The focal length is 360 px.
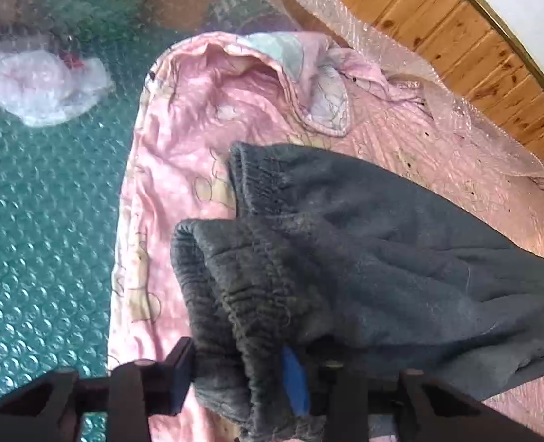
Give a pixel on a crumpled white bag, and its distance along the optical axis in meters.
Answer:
(36, 80), 0.224 meters

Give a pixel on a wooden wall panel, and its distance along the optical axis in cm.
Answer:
[454,17], 43.2 cm

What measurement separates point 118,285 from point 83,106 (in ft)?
0.505

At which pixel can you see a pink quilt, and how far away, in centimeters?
[187, 138], 27.7 centimeters

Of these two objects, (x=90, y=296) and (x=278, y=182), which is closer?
(x=90, y=296)

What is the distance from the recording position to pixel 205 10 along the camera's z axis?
33.3 centimetres

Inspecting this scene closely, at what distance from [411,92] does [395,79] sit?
44 millimetres

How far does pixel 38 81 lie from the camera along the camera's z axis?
0.225m

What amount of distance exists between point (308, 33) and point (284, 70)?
94mm

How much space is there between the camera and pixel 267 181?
26.2 centimetres

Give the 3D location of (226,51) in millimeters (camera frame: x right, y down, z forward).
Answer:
(-37, -151, 295)

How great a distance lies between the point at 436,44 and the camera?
48.2 centimetres

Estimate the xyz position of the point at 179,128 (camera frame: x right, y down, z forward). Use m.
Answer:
(-0.072, -0.076, 0.277)

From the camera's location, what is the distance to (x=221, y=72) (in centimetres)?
33.1

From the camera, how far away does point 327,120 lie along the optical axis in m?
0.388

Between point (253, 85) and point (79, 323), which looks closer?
point (79, 323)

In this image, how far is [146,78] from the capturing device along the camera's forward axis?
291mm

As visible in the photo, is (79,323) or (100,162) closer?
(79,323)

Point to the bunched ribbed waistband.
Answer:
(236,304)

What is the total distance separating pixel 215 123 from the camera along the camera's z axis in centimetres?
30.3

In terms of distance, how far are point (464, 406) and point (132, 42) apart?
0.361 m
